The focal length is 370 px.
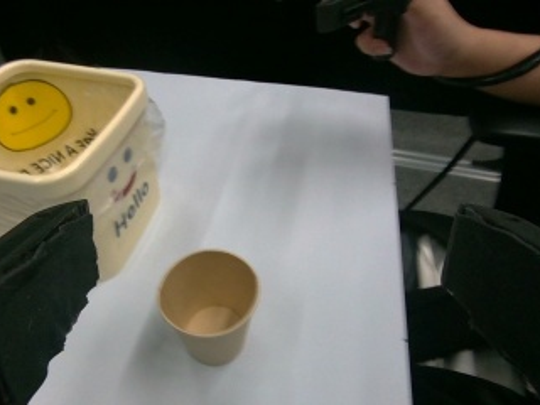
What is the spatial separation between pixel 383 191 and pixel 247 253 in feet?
0.616

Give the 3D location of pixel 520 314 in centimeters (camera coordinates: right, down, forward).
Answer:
(4.9, 2.2, 7.6)

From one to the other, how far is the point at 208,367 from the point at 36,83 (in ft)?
1.091

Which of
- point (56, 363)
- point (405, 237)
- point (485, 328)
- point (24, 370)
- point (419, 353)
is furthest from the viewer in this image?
point (405, 237)

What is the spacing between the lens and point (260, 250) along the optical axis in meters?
0.388

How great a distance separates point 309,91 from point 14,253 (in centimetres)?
58.2

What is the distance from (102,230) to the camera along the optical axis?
30.8 centimetres

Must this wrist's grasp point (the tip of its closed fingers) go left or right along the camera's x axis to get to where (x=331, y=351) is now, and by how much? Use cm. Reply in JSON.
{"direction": "right", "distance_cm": 5.4}

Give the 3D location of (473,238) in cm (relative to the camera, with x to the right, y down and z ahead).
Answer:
(4.5, 0.8, 8.6)

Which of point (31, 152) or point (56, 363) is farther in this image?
point (31, 152)

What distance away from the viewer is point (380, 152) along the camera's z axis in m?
0.506

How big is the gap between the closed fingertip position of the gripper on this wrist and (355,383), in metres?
0.247

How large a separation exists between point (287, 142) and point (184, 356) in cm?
31.1

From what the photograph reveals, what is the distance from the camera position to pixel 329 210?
432 mm

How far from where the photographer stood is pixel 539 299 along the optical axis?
0.072 metres

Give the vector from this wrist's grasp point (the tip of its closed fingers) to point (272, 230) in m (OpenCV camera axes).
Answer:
(0.003, 0.023, 0.293)

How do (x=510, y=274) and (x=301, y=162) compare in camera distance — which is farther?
(x=301, y=162)

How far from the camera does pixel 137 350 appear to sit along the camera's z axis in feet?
1.014

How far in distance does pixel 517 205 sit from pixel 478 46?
0.780 feet

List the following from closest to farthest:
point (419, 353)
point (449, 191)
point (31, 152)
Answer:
point (419, 353) → point (31, 152) → point (449, 191)

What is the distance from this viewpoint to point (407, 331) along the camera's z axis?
35.7cm

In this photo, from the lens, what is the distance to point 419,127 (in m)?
1.543

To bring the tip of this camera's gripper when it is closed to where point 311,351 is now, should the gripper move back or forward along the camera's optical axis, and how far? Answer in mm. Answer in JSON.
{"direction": "forward", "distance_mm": 206}

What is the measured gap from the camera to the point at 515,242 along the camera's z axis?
0.077 meters

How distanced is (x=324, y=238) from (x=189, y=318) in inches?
6.52

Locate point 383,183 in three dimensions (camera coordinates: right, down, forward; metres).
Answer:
(0.139, -0.024, 0.466)

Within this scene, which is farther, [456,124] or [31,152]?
[456,124]
